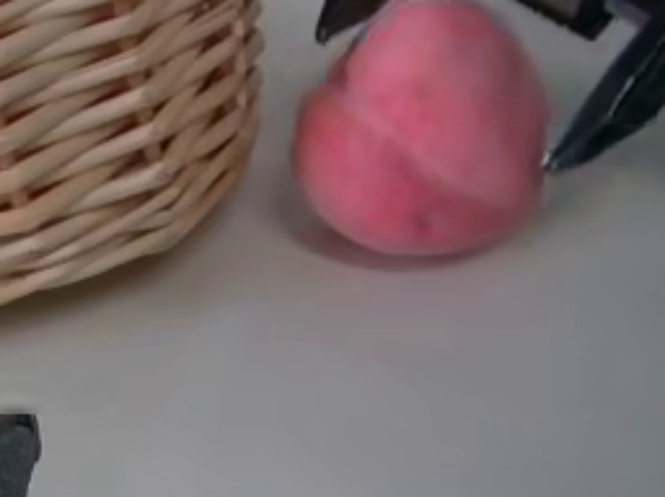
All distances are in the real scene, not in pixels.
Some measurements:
1. how far away is the point at (448, 405) from the point at (521, 231)
8.2 centimeters
2. depth of the point at (521, 231)
30.3 centimeters
3. Need the farther of the point at (340, 221) and the point at (448, 405) from the camera.
the point at (340, 221)
